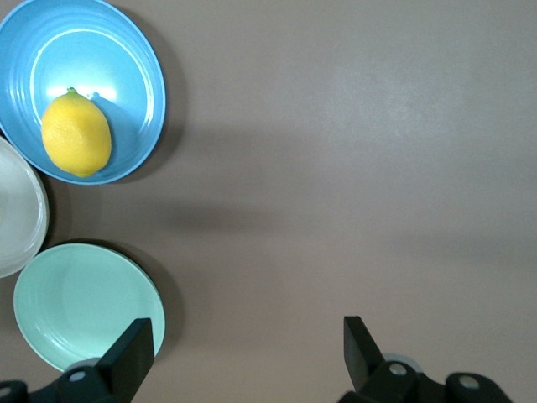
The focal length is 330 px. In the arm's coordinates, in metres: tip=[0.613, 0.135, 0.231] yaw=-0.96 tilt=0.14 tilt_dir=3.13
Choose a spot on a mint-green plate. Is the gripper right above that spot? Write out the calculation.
Mint-green plate: at (80, 293)
Going straight down, the gripper lands at: (274, 208)
Gap right in the image ~ -0.260 m
Gap up in the image ~ -0.116 m
Image right, in the arm's axes = (cos(yaw), sin(yaw)) = (cos(-0.96), sin(-0.96)) = (0.574, -0.819)
Image up, in the arm's axes = (-sin(yaw), cos(yaw)) = (0.819, 0.574)
Move = gap right * image right + gap up * image up = -0.260 * (0.574, -0.819) + (-0.116) * (0.819, 0.574) = (-0.244, 0.146) m
Goal = tip + move = (0.613, 0.135) + (-0.244, 0.146) = (0.369, 0.281) m
Distance to move = sqrt((-0.244)**2 + 0.146**2) = 0.284 m
Lined up (within 0.02 m)? 0.284 >= 0.02, so no
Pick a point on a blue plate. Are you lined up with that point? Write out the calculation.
Blue plate: at (60, 45)
Going straight down, the gripper lands at: (274, 208)
Gap right in the image ~ -0.235 m
Gap up in the image ~ 0.186 m
Image right, in the arm's axes = (cos(yaw), sin(yaw)) = (cos(-0.96), sin(-0.96)) = (0.574, -0.819)
Image up, in the arm's axes = (-sin(yaw), cos(yaw)) = (0.819, 0.574)
Move = gap right * image right + gap up * image up = -0.235 * (0.574, -0.819) + 0.186 * (0.819, 0.574) = (0.017, 0.299) m
Goal = tip + move = (0.613, 0.135) + (0.017, 0.299) = (0.630, 0.434) m
Distance to move = sqrt(0.017**2 + 0.299**2) = 0.299 m
Lined up (within 0.02 m)? 0.299 >= 0.02, so no
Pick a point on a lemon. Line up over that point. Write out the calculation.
Lemon: at (75, 130)
Going straight down, the gripper lands at: (274, 208)
Gap right in the image ~ -0.195 m
Gap up in the image ~ 0.095 m
Image right, in the arm's axes = (cos(yaw), sin(yaw)) = (cos(-0.96), sin(-0.96)) = (0.574, -0.819)
Image up, in the arm's axes = (-sin(yaw), cos(yaw)) = (0.819, 0.574)
Move = gap right * image right + gap up * image up = -0.195 * (0.574, -0.819) + 0.095 * (0.819, 0.574) = (-0.034, 0.214) m
Goal = tip + move = (0.613, 0.135) + (-0.034, 0.214) = (0.579, 0.349) m
Distance to move = sqrt((-0.034)**2 + 0.214**2) = 0.217 m
Already lined up (within 0.02 m)? 0.217 >= 0.02, so no
